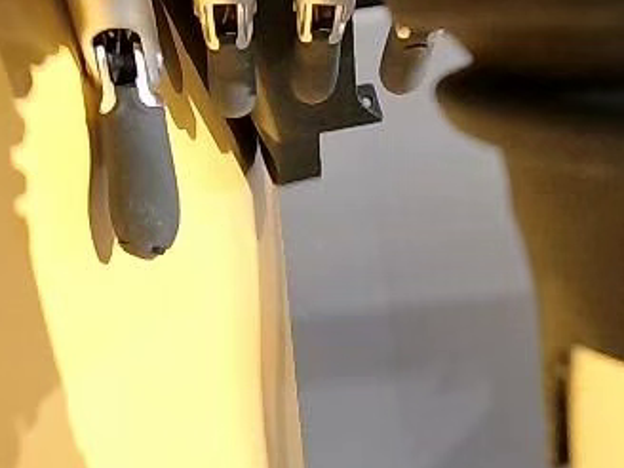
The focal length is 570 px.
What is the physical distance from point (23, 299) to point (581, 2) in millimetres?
83

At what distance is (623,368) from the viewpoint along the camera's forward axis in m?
0.059

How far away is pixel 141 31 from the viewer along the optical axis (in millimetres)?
118

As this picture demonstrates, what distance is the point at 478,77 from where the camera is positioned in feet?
0.205

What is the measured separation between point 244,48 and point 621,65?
0.118 metres

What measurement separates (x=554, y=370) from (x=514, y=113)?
0.098 ft

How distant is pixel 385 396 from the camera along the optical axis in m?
0.732

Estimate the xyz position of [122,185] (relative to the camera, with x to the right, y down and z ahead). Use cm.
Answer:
(-4.1, -1.1, 12.0)

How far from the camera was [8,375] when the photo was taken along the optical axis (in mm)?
81

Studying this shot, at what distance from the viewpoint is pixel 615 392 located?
0.198 feet

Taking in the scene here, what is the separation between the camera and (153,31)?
0.406 ft

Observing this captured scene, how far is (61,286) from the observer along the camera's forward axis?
0.320ft

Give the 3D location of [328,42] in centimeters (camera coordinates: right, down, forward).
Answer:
(0.4, -5.2, 15.0)

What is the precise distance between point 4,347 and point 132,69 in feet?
0.212

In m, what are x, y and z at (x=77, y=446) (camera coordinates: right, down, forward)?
(-0.041, 0.036, 0.099)

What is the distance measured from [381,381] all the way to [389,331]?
61mm

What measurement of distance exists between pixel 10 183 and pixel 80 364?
1.46 inches

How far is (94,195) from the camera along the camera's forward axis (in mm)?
113
